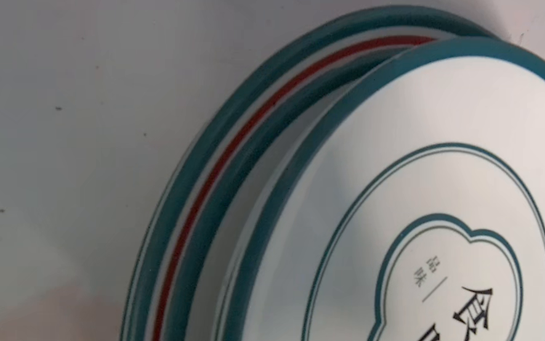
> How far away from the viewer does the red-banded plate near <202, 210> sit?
Approximately 4.1 inches
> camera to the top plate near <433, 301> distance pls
Approximately 5.3 inches
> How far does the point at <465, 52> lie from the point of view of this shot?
Approximately 5.0 inches
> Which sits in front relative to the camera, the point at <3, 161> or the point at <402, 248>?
The point at <3, 161>
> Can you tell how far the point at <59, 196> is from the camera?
Approximately 4.4 inches
